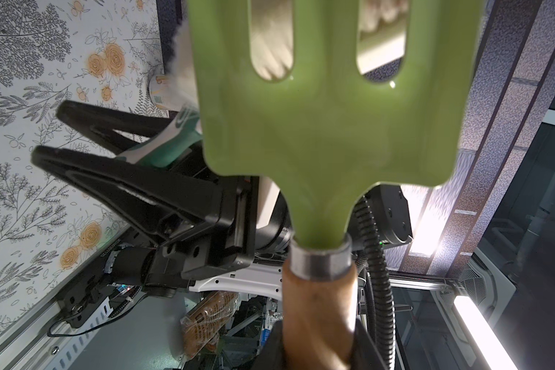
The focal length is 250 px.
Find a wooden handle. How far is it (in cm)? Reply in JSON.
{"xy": [318, 303], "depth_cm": 7.3}
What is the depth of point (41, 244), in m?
0.31
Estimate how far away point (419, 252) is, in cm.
82.1
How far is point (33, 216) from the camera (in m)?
0.30
